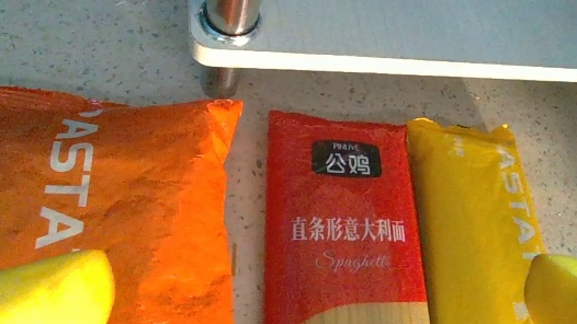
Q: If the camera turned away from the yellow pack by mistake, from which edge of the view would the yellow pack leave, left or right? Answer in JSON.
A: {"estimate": "right"}
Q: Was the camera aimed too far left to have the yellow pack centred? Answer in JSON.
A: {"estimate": "yes"}
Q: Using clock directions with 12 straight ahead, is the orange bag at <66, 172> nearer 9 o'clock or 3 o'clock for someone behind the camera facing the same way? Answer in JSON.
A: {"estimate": "9 o'clock"}
